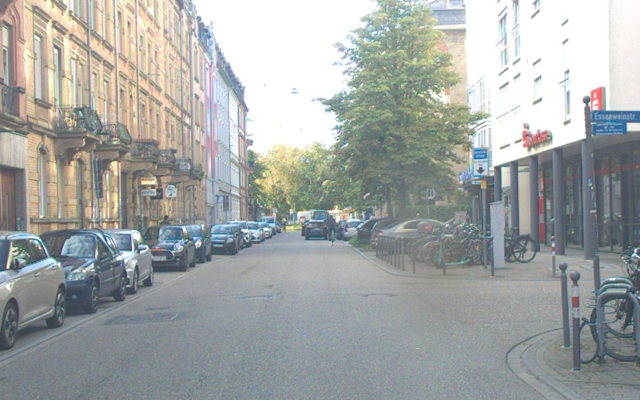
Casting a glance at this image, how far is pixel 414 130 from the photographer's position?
4469 centimetres

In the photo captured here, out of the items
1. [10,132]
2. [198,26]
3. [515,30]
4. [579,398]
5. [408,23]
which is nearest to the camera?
[579,398]

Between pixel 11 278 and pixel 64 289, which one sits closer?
pixel 11 278

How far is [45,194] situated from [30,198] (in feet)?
8.23

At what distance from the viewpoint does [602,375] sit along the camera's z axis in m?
8.89

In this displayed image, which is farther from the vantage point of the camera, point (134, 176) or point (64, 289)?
point (134, 176)

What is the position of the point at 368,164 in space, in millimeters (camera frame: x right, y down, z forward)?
(2532, -1772, 48697)

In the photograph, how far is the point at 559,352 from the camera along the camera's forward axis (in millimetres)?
10247

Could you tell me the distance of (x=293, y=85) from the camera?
168 feet

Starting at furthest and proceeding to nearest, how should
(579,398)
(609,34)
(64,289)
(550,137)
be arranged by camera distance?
1. (550,137)
2. (609,34)
3. (64,289)
4. (579,398)

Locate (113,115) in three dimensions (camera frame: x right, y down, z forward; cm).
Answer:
(-920, -357, 4146)

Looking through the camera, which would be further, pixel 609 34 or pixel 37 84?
pixel 37 84

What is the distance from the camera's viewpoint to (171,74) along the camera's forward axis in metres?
60.4

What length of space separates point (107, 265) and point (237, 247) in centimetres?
2910

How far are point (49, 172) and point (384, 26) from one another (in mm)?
19644

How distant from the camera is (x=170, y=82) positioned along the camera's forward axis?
58.6 metres

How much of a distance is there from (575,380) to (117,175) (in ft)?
115

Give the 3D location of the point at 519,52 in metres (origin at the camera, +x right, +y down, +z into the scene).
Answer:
(7.23, -5.12, 33.81)

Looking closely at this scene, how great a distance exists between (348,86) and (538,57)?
17.5m

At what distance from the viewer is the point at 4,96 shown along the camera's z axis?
24.7 m

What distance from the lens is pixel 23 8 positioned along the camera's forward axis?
1124 inches

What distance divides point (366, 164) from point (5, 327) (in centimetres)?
3479

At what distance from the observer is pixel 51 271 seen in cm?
1420
